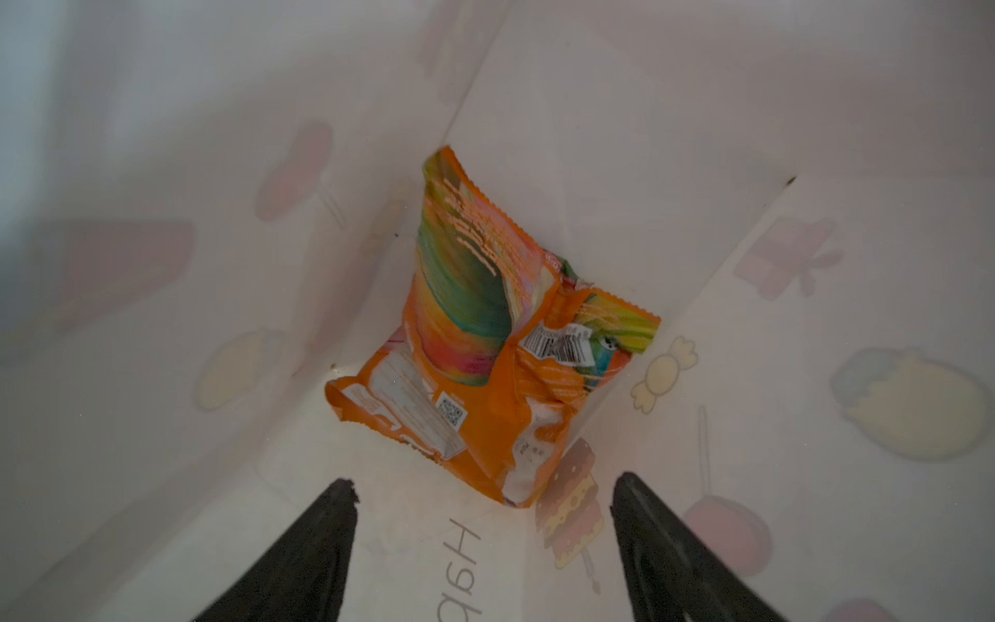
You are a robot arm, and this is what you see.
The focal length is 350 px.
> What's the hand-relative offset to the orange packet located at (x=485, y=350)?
right 0.2 cm, then up 1.0 cm, then forward 4.9 cm
